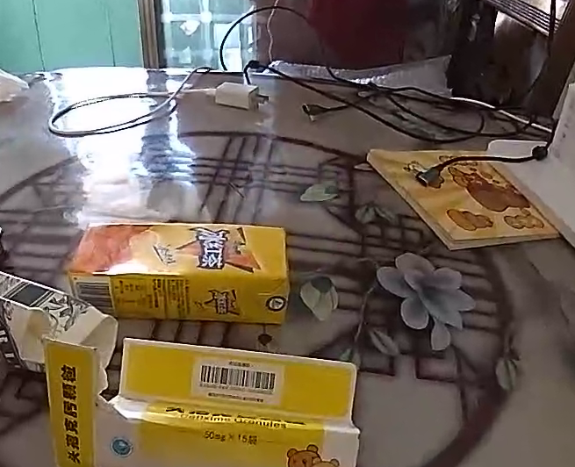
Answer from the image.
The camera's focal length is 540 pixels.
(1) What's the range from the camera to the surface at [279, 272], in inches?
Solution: The depth is 12.4 in.
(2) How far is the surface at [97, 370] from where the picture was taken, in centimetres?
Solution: About 21.5 cm.
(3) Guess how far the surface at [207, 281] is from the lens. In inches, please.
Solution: The surface at [207, 281] sits about 12.2 in away.
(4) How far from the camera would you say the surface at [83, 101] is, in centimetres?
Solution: Around 63.6 cm.
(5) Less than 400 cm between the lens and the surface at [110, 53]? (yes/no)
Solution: yes
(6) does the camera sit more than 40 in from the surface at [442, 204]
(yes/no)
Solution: no
